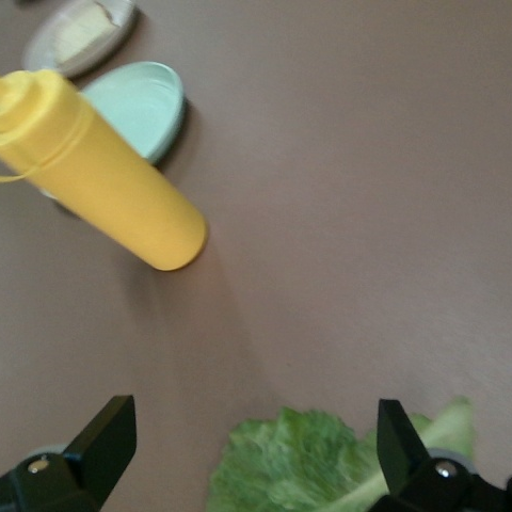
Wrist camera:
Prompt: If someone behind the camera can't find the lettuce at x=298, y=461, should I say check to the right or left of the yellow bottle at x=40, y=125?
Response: Right

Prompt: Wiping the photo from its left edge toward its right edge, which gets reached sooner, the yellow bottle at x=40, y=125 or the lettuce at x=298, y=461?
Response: The yellow bottle

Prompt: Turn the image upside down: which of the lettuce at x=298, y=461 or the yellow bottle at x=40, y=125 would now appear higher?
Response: The lettuce

